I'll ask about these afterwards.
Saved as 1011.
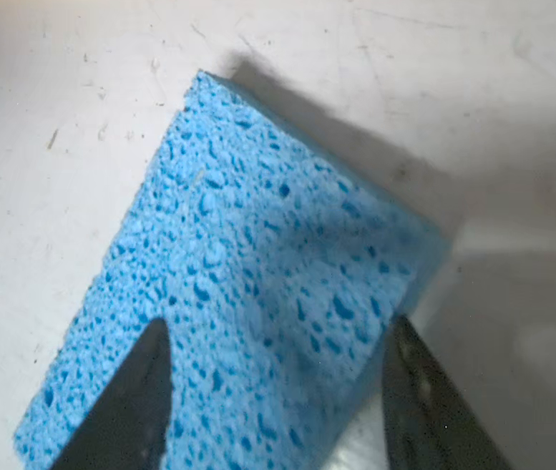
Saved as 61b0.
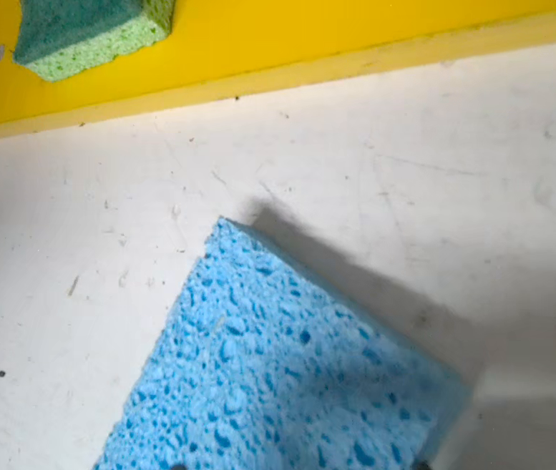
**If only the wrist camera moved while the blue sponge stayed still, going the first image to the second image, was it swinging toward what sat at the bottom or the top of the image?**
the top

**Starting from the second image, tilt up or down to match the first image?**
down

